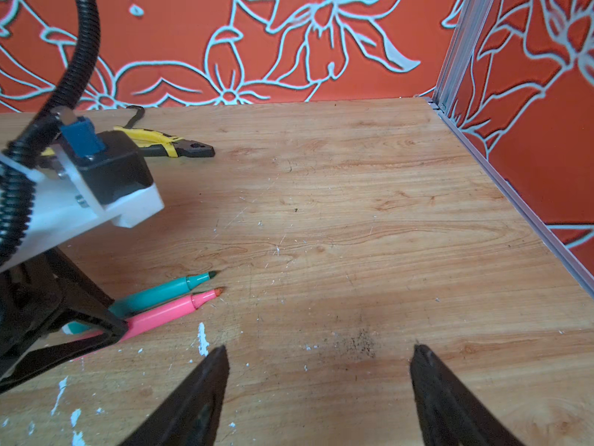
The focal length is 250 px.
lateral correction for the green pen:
left
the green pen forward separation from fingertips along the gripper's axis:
11.0 cm
